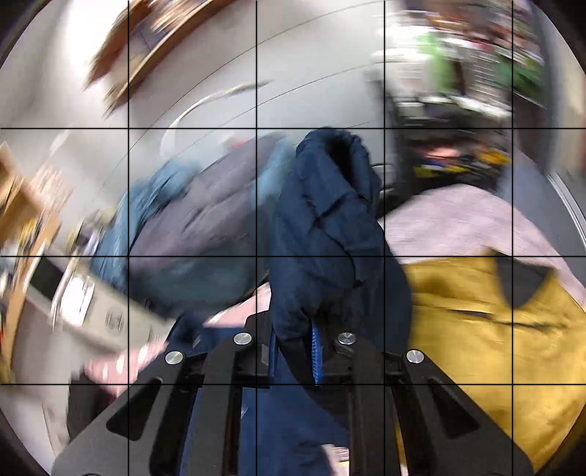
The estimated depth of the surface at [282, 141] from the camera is 979 mm.
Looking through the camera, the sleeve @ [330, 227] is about 89 mm away.
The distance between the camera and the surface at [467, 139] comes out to 379 mm.
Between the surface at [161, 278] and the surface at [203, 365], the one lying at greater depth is the surface at [161, 278].
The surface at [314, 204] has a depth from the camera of 93 mm.
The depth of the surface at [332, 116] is 950 mm.
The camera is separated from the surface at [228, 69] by 830 mm.
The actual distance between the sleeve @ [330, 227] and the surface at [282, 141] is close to 997 mm.
